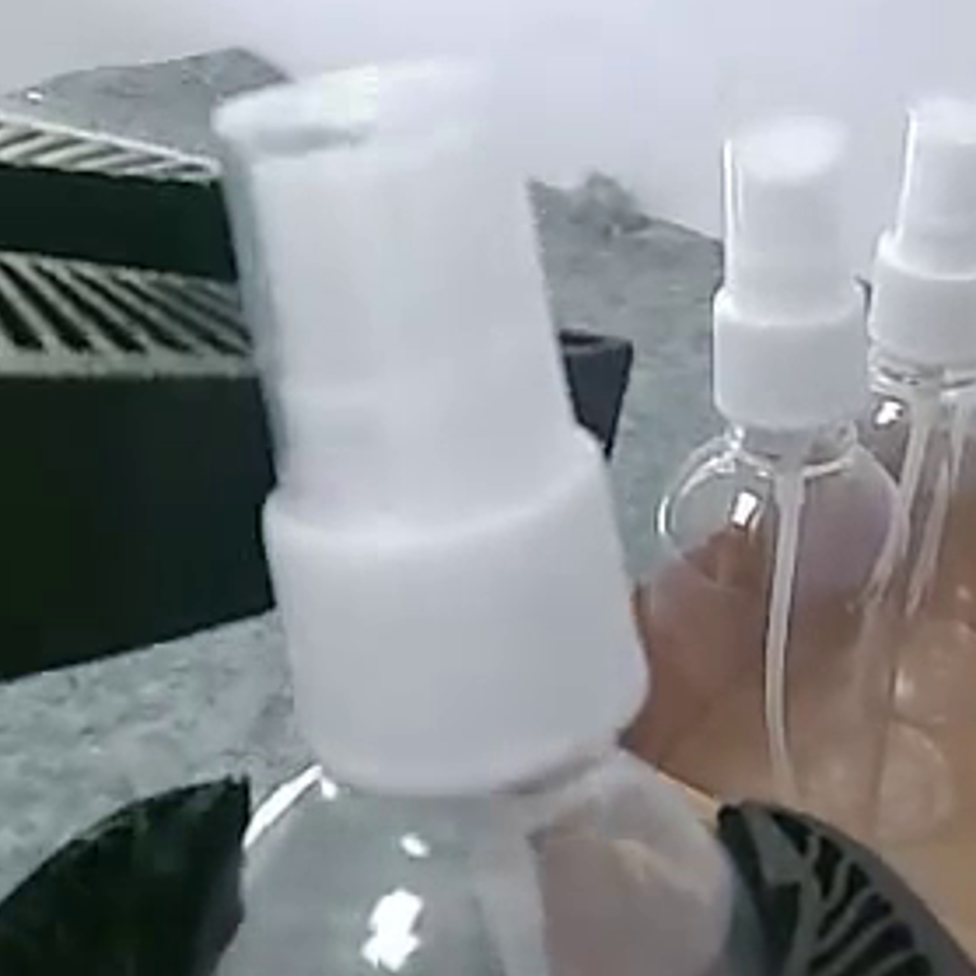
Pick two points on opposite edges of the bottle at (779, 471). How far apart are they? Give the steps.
Physical span: about 3.2 cm
Edges: (685, 462), (891, 482)
Span in the image = sqrt((891 - 685)^2 + (482 - 462)^2) = 207 px
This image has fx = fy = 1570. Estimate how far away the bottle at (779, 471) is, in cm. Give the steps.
Depth = focal length * physical span / span in the image = 1570 * 3.2 / 207 = 24.3 cm
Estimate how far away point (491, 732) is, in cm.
9.7
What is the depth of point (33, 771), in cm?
32.3
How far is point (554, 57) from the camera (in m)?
0.593
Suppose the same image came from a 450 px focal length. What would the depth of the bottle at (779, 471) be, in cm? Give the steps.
Depth = focal length * physical span / span in the image = 450 * 3.2 / 207 = 7.0 cm
